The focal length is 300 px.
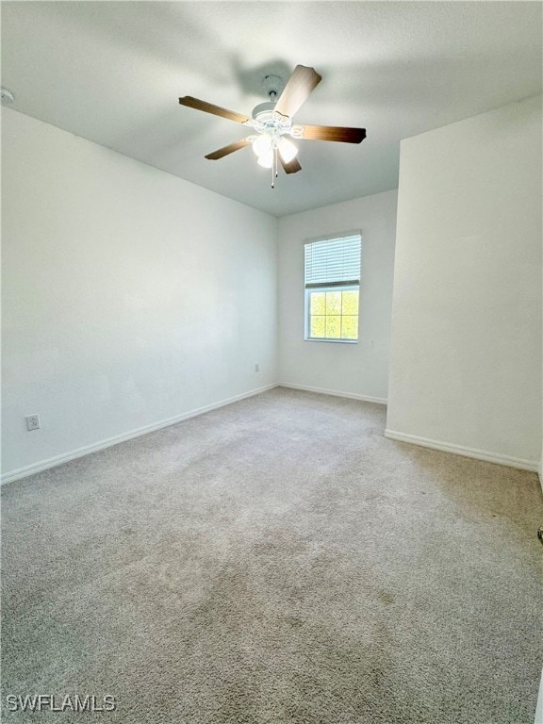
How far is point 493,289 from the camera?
7.64 ft

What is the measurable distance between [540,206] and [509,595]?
2397 millimetres

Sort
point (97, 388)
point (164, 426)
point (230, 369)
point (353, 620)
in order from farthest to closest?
point (230, 369)
point (164, 426)
point (97, 388)
point (353, 620)

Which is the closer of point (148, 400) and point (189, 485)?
point (189, 485)

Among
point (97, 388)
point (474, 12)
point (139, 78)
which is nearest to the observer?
point (474, 12)

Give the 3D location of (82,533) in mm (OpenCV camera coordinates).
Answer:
(-1084, 981, 1732)

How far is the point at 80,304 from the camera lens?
8.50ft

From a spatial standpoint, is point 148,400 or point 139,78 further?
point 148,400

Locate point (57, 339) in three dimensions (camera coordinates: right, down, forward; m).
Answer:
(-1.75, -0.18, 2.48)

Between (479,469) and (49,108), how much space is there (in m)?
4.14

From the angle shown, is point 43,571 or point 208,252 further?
point 208,252

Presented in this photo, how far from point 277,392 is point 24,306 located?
10.4 feet

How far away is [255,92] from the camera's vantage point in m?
1.98

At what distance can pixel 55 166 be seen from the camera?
2.37 m

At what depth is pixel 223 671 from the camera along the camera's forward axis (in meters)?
1.04

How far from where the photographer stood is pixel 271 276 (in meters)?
4.65

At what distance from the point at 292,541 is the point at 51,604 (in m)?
1.11

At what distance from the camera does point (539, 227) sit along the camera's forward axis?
213 centimetres

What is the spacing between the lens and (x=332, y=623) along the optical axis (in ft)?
3.92

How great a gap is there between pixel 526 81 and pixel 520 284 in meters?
1.27

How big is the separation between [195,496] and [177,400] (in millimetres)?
1577

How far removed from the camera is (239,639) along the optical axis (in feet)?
3.74

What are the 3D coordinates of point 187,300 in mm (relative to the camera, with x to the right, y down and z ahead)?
(-966, -707, 3457)
